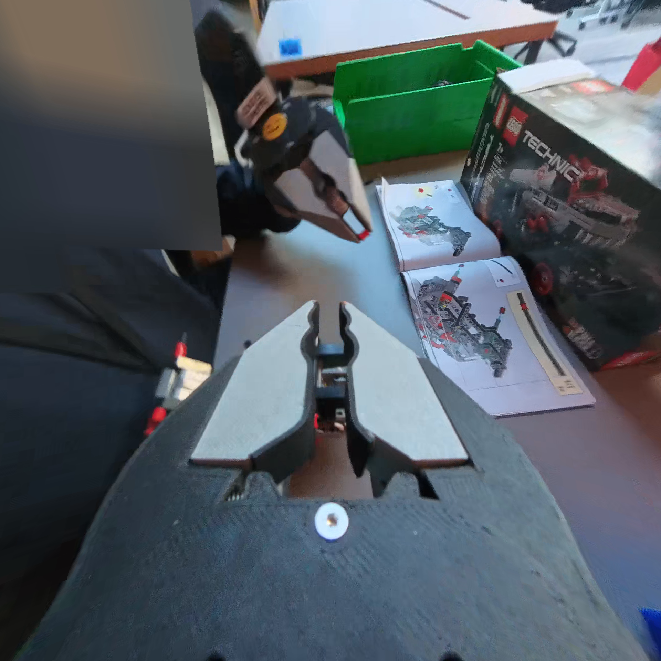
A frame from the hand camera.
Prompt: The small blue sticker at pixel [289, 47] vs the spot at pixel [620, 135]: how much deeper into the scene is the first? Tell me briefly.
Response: About 482 millimetres.

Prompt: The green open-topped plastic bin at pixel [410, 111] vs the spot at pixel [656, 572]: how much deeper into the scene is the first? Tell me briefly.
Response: About 272 millimetres.

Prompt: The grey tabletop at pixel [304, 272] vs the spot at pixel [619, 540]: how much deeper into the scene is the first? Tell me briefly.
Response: About 189 millimetres.

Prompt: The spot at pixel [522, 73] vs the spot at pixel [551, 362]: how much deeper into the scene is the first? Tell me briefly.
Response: About 47 millimetres.

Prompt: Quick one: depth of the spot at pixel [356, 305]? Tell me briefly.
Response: 339 millimetres, roughly.

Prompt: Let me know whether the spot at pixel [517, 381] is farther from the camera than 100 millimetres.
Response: yes

